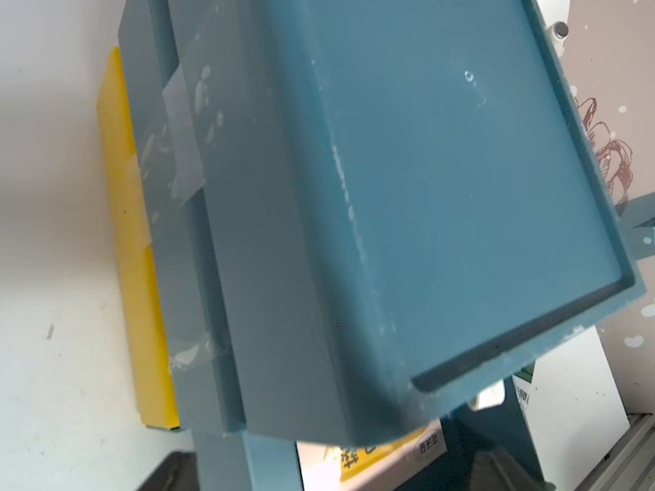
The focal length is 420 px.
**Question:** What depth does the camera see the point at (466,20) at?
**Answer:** 18.3 centimeters

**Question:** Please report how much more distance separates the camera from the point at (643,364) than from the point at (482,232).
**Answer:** 53.2 centimeters

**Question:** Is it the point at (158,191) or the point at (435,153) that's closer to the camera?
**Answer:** the point at (435,153)

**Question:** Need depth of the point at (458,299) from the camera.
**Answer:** 12.9 centimeters

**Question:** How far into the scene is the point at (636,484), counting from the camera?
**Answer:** 59.0 centimeters

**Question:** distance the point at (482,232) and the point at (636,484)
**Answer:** 66.1 centimeters

